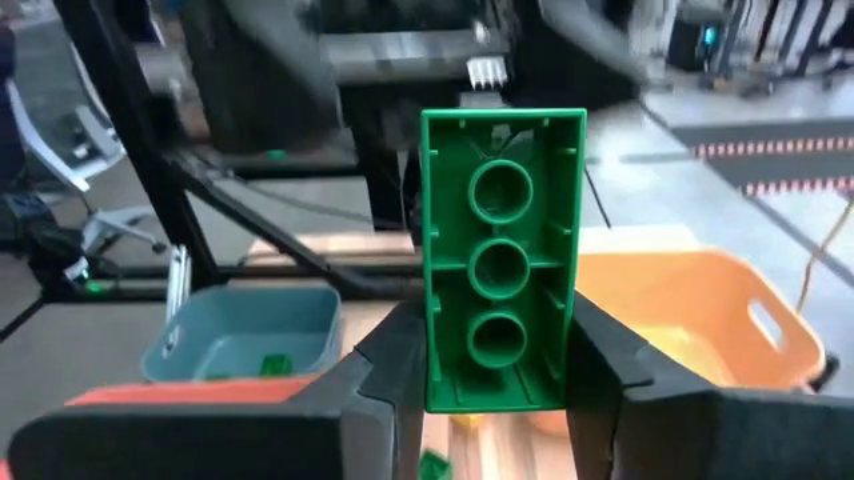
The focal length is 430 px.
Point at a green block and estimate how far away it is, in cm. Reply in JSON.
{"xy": [502, 155], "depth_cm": 9.1}
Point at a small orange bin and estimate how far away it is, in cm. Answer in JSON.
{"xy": [689, 298], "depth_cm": 53.9}
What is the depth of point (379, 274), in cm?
68.2
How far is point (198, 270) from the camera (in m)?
0.614
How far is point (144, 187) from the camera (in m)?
0.533
